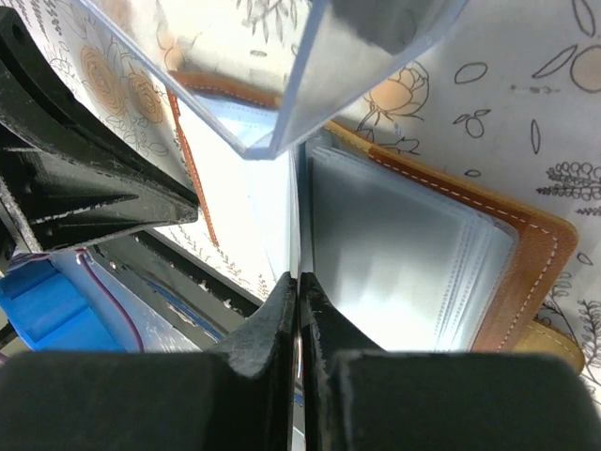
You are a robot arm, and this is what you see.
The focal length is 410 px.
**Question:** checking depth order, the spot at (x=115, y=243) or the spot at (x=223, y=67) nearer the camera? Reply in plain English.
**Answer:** It looks like the spot at (x=223, y=67) is nearer.

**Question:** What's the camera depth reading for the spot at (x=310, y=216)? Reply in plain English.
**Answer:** I'd say 6.5 in.

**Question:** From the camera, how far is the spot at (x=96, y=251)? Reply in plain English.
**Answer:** 17.9 in or so.

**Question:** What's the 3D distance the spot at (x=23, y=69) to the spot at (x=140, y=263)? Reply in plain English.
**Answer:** That's roughly 9.8 in.

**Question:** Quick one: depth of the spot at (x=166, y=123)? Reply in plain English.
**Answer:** Its depth is about 8.2 in.

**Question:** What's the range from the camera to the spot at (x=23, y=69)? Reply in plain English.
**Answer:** It's roughly 6.5 in from the lens.

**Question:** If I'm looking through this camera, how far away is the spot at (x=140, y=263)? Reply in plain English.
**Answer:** Depth: 15.3 in.

